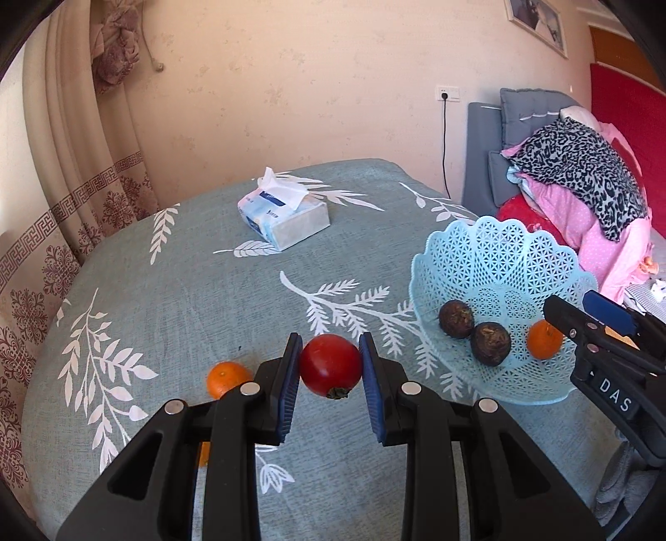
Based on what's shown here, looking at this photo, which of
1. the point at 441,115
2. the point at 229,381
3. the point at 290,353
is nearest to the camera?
the point at 290,353

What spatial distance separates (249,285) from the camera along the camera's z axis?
0.986ft

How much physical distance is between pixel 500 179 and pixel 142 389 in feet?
5.34

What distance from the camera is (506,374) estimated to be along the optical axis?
0.577 feet

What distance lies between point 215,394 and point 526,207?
1.51 m

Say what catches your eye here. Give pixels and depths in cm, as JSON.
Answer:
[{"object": "light blue lattice basket", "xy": [490, 233], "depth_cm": 25.7}, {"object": "tissue pack", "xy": [287, 212], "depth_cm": 33.1}, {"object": "orange", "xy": [543, 339], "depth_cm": 16.2}, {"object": "red round fruit", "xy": [330, 364], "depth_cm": 9.8}]

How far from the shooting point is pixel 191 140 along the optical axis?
85.9 centimetres

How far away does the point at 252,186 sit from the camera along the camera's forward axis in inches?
18.88

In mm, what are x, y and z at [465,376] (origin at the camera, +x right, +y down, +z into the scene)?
(90, 67, 143)

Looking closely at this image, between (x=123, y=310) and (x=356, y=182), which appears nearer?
(x=123, y=310)

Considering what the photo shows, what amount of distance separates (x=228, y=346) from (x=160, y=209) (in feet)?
3.52

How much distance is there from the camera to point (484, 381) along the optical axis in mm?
164

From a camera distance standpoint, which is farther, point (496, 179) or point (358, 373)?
point (496, 179)

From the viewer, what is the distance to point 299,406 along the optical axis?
0.19 meters

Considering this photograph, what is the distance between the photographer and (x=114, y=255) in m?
0.39

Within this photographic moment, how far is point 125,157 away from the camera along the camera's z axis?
0.71 metres

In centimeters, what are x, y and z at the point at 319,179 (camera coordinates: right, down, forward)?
(-2.2, -19.2, 49.3)

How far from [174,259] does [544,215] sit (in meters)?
1.49
